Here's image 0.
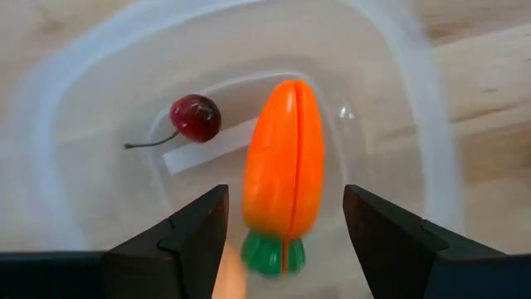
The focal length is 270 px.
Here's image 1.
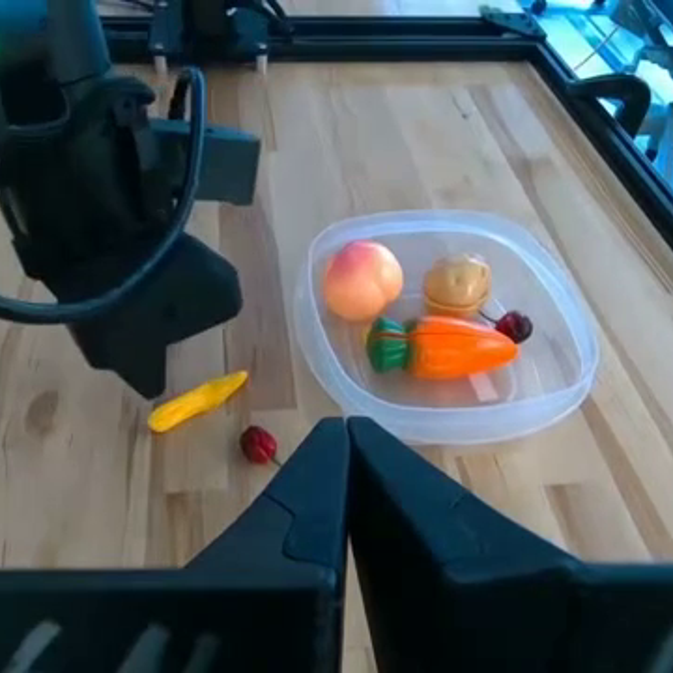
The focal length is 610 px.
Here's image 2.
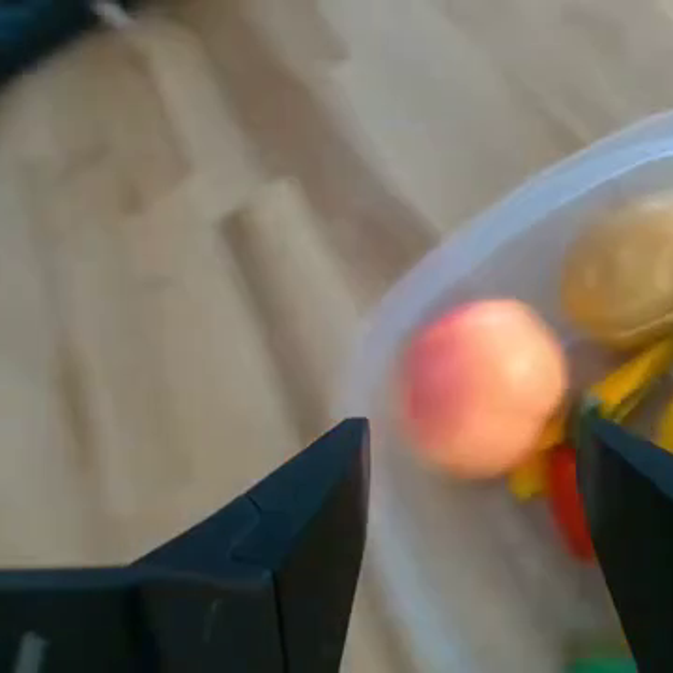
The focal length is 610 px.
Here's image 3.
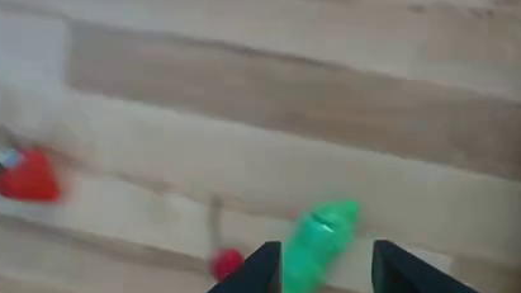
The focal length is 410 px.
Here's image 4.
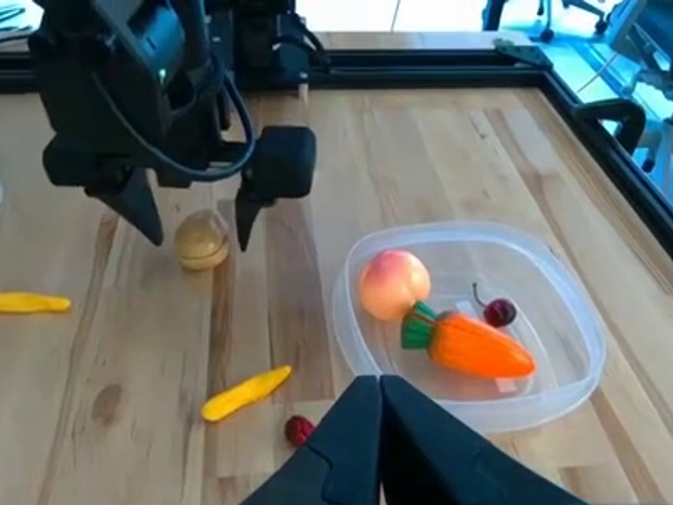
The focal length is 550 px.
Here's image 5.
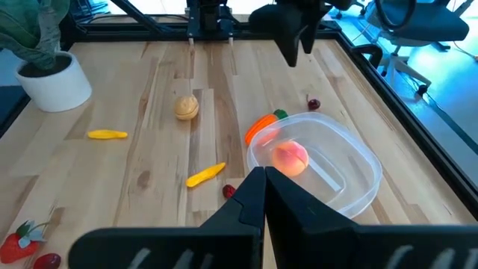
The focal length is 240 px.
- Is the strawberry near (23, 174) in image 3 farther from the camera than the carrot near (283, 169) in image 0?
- yes
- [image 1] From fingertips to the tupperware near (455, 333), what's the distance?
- approximately 10.7 inches
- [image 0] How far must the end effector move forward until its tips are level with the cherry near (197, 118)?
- approximately 1.1 inches
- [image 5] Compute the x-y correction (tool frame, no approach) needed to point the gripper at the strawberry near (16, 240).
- left by 10.7 inches / down by 6.1 inches
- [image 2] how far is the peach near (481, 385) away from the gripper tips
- approximately 2.5 inches
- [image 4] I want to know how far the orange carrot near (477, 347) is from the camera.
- approximately 14.4 inches
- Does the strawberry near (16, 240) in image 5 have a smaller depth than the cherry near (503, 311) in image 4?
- yes
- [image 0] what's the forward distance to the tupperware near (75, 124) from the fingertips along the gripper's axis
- approximately 1.9 inches
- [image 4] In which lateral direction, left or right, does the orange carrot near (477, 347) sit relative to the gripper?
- right
